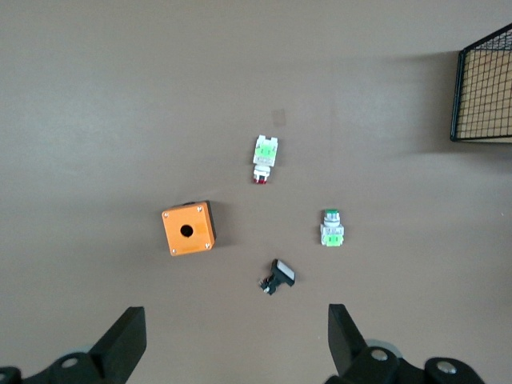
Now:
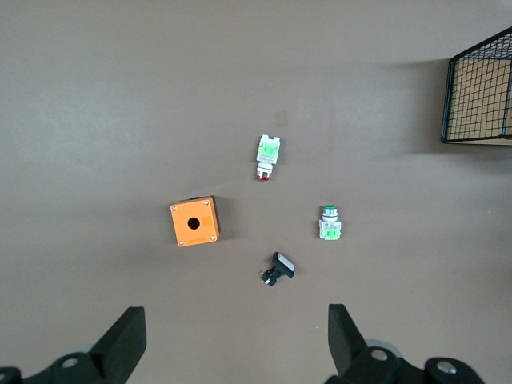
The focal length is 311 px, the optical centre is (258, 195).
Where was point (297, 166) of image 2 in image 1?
[296, 168]
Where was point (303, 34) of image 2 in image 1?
[301, 27]
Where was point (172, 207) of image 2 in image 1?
[163, 214]
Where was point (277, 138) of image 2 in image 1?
[274, 139]
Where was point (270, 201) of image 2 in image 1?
[268, 205]
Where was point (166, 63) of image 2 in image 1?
[155, 60]
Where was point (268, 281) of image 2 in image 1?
[267, 289]
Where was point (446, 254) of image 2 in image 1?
[456, 259]
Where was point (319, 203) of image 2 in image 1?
[320, 207]
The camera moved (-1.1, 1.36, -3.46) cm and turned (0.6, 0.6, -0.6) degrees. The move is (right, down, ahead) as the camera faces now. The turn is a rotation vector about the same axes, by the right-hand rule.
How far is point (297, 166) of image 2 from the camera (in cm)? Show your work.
Match in image 1: (296, 168)
Lens distortion: small
With the camera's turn undone = (296, 168) rotated by (-0.6, -0.6, 0.6) degrees = (293, 172)
Parallax in y = 172 − 166 = 6 px, too small to triangulate
Depth ≈ 60.3 cm
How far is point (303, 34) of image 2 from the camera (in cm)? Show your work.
Match in image 1: (301, 27)
Lens distortion: small
With the camera's turn undone = (301, 27) rotated by (-0.6, -0.6, 0.6) degrees = (299, 32)
Parallax in x = 299 − 303 = -4 px, too small to triangulate
Depth ≈ 57.2 cm
